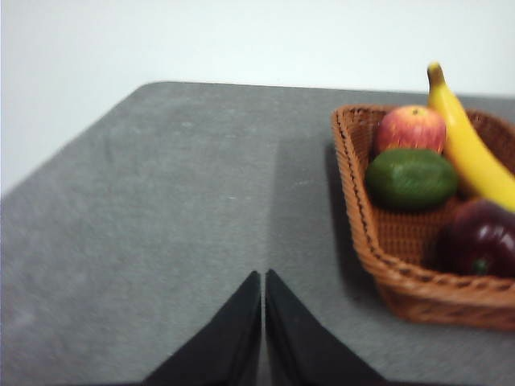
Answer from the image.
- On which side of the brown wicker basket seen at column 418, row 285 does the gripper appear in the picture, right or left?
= left
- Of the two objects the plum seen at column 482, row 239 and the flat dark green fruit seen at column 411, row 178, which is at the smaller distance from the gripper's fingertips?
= plum
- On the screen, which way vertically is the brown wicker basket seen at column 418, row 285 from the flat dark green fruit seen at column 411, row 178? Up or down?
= down
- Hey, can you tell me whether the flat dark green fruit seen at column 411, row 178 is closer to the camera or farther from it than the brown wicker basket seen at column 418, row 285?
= farther
